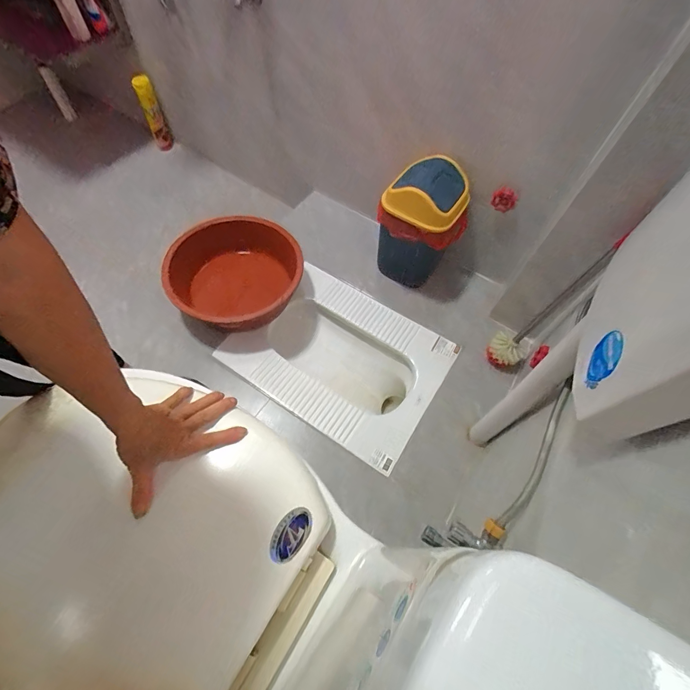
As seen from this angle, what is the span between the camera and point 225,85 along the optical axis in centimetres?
121.8

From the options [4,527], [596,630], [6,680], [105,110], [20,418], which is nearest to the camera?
[596,630]

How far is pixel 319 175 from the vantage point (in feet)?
4.450

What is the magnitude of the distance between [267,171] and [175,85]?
1.429 feet

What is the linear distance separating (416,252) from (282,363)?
54.6 cm

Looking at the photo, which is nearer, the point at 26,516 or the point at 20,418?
the point at 26,516

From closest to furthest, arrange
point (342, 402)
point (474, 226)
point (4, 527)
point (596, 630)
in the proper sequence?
1. point (596, 630)
2. point (4, 527)
3. point (342, 402)
4. point (474, 226)

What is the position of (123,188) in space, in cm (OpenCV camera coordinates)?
(-95.1, -67.1, 157.6)

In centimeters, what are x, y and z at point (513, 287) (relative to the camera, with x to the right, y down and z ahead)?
(53.2, -18.0, 116.1)

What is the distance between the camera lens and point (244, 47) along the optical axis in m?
1.071

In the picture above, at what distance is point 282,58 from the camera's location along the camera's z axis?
3.770 feet

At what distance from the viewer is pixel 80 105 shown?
1.530 m

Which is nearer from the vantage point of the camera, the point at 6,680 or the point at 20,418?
the point at 6,680

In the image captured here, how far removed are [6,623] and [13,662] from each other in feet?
0.118

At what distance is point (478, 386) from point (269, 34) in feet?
3.725

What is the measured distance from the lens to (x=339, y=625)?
0.434 m

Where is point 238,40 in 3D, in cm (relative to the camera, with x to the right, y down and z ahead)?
(-31.0, -88.4, 106.6)

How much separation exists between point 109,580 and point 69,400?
0.772 feet

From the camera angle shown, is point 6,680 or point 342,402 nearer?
point 6,680

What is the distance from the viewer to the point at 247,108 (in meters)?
1.243

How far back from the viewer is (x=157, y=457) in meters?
0.412

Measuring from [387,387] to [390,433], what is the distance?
225 millimetres

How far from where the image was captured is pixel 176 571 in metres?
0.424
